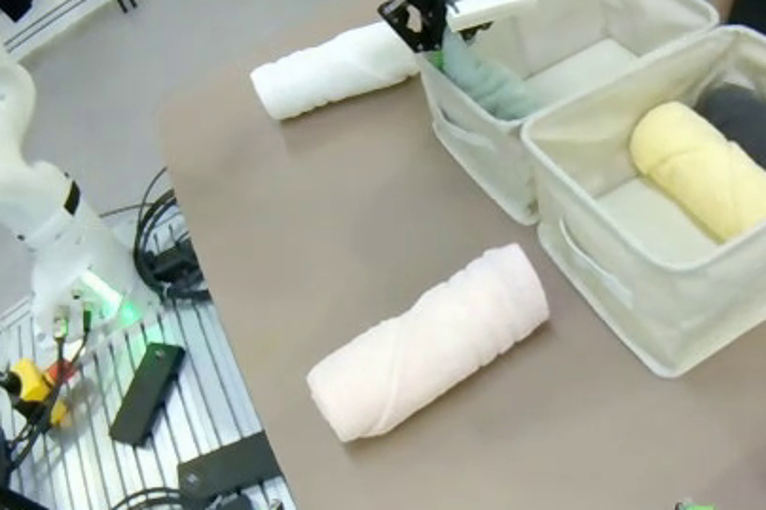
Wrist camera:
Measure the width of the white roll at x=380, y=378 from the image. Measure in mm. Around 73 millimeters.
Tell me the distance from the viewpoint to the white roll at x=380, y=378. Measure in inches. Around 22.1 inches.
